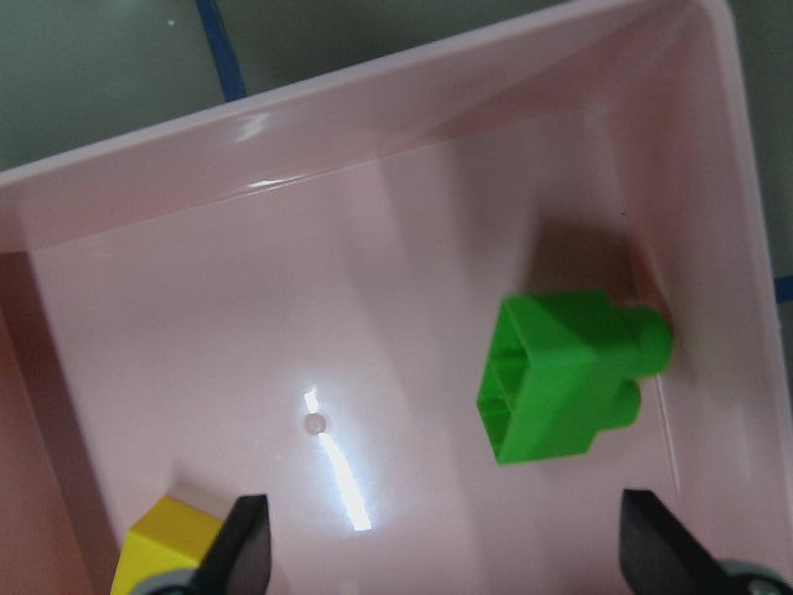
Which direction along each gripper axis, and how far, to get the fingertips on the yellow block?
left 118 millimetres, down 62 millimetres, forward 104 millimetres
